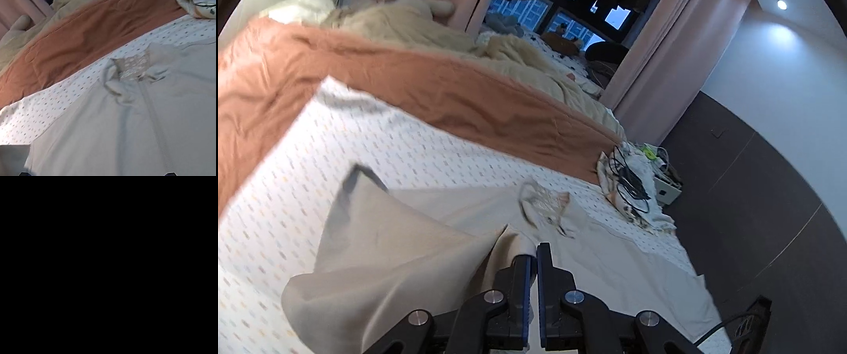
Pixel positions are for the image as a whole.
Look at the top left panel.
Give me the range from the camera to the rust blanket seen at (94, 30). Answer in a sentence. Looking through the camera, the rust blanket seen at (94, 30) is about 68.3 cm away.
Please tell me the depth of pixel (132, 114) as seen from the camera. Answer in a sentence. From where the picture was taken, pixel (132, 114) is about 34.4 cm away.
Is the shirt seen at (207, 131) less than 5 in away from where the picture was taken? no
